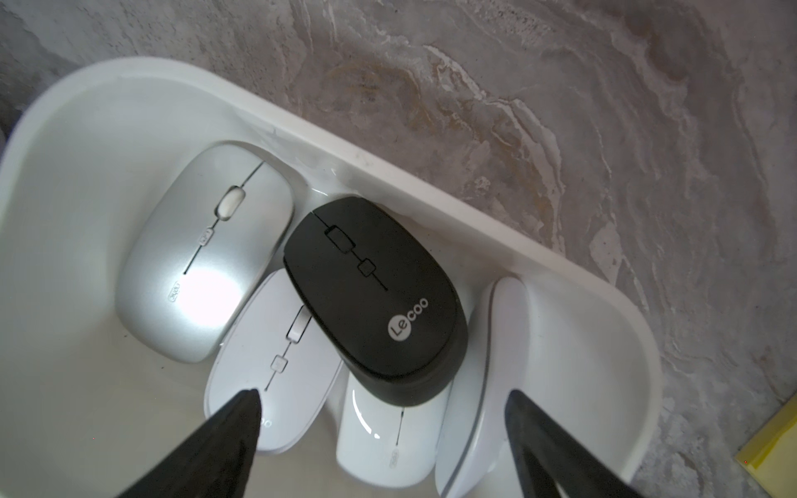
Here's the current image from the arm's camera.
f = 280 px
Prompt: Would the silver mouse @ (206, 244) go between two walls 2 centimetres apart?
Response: No

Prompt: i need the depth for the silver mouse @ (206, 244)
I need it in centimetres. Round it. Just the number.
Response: 14

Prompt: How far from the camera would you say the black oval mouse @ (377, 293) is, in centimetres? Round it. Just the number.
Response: 12

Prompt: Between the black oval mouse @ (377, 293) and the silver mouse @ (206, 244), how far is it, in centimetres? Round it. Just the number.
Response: 9

